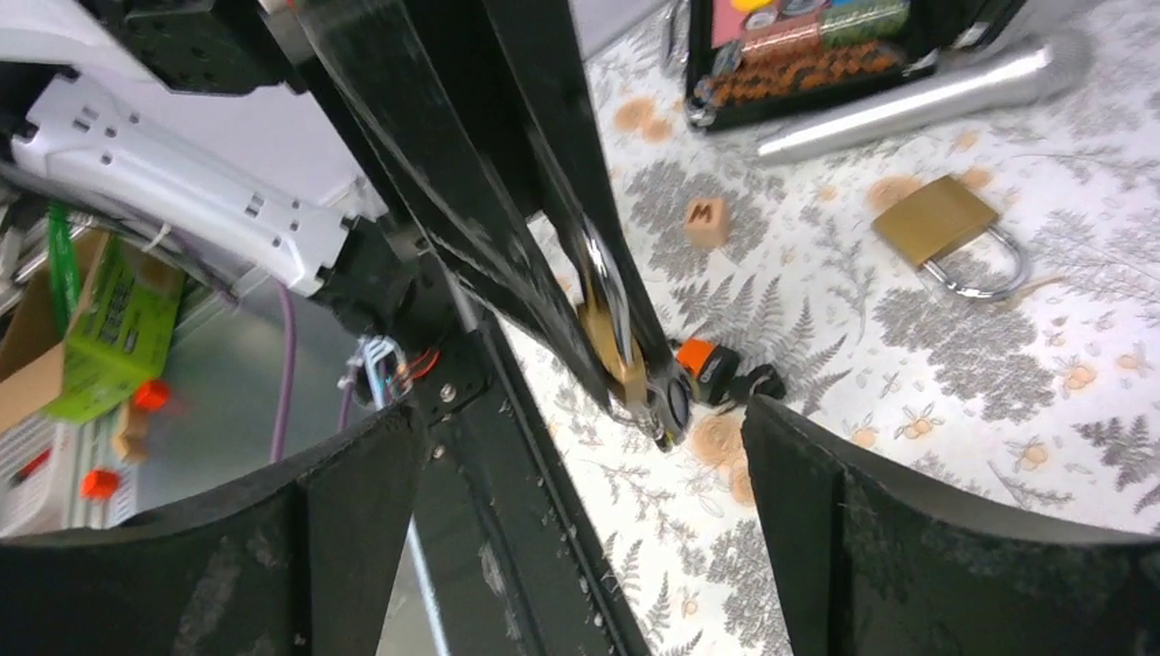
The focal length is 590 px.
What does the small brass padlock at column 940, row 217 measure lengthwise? About 9.8 centimeters.
